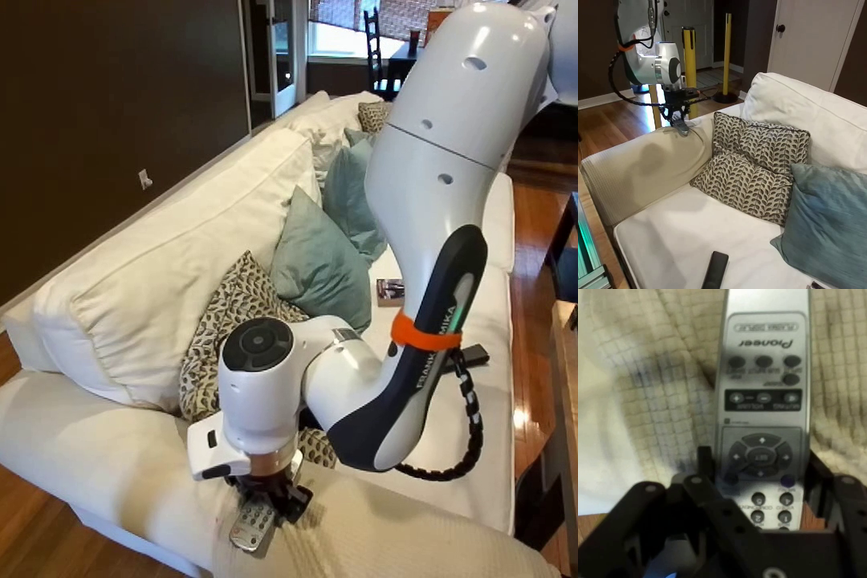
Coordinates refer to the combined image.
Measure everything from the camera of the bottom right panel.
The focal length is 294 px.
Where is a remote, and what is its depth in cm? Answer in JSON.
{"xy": [764, 417], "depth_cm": 14.4}
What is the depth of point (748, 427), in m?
0.145
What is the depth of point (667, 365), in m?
0.151
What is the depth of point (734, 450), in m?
0.147
